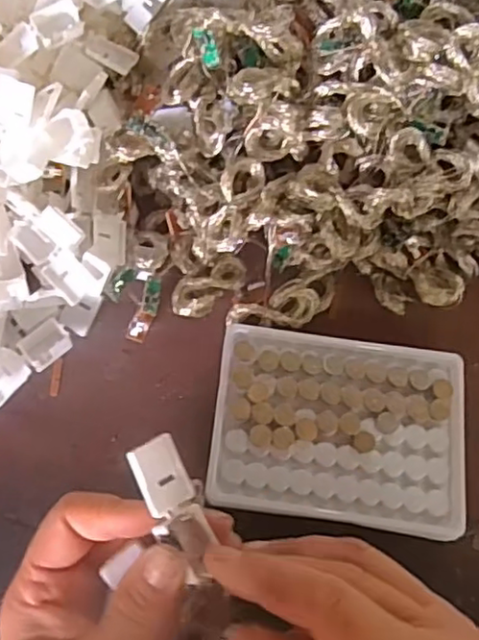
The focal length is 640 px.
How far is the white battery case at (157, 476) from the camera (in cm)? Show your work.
Edge pixels: (145, 442), (178, 512)
Actual size ≈ 3.0 cm
Apparent size = √((178 - 145)² + (512 - 442)²) = 77 px
Distance = focal length × actual size / apparent size = 640 × 3.0 / 77 = 24.9 cm
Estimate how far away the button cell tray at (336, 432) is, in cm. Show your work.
Edge pixels: (214, 414), (465, 450)
Actual size ≈ 13.7 cm
Apparent size = √((465 - 214)² + (450 - 414)²) = 254 px
Distance = focal length × actual size / apparent size = 640 × 13.7 / 254 = 34.5 cm
